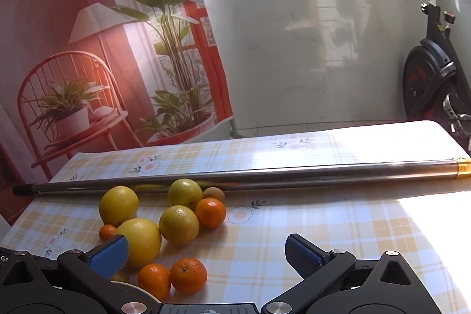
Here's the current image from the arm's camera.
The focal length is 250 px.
- Which is nearer the right edge of the frame, the small orange at [210, 210] or the long polished metal tube at [288, 174]?
(1) the long polished metal tube
(2) the small orange
- (1)
- If something were placed exactly halfway between the long polished metal tube at [288, 174] and the small orange at [210, 210], would it appear to the left of the long polished metal tube at [288, 174]?
(1) no
(2) yes
- (2)
